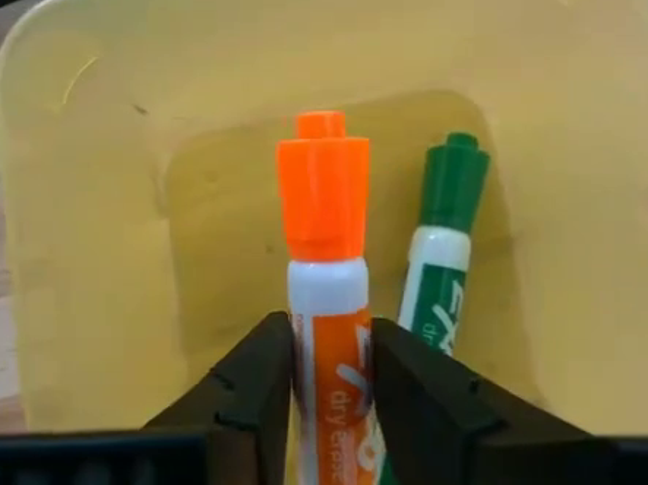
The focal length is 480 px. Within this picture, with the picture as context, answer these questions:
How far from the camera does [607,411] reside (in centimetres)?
13.9

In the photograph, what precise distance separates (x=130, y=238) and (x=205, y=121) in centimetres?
4.5

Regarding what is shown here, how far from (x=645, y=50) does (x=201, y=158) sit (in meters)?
0.14

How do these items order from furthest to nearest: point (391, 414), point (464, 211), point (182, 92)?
1. point (182, 92)
2. point (464, 211)
3. point (391, 414)

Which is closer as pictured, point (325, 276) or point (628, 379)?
point (325, 276)

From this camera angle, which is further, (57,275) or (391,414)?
(57,275)

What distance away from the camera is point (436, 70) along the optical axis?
15.1 centimetres

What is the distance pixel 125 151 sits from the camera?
0.15m

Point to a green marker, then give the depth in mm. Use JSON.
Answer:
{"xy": [441, 265], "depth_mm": 130}

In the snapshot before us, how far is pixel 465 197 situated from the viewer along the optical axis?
0.13 m

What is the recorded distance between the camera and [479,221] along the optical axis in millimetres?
147

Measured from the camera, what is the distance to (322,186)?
3.54 inches

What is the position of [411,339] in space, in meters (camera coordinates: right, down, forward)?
(0.017, 0.019, 0.093)

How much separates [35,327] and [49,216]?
3.8 centimetres

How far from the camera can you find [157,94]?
0.15 meters

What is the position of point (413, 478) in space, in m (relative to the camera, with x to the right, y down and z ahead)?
(0.015, 0.040, 0.080)

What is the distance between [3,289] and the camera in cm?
15.7
